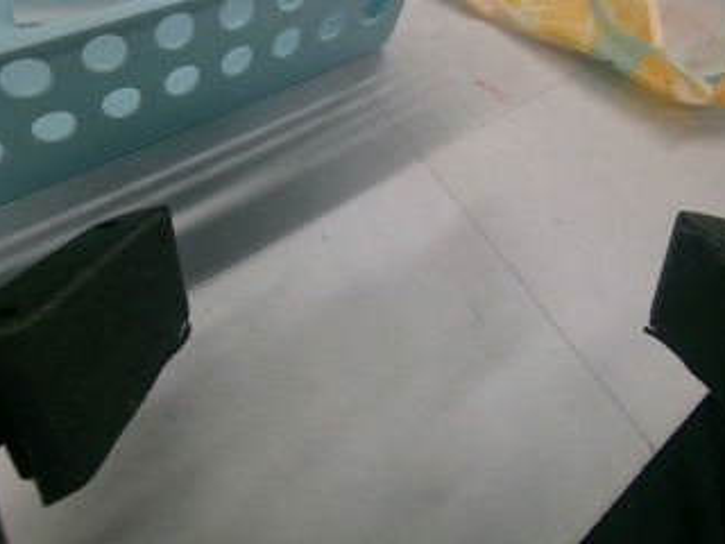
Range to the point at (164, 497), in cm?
10.8 centimeters
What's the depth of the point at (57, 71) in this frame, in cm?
9.7 centimeters
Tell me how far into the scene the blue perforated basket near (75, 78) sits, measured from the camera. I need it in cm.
10.1 centimeters
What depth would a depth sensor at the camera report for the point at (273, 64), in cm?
13.7 centimeters
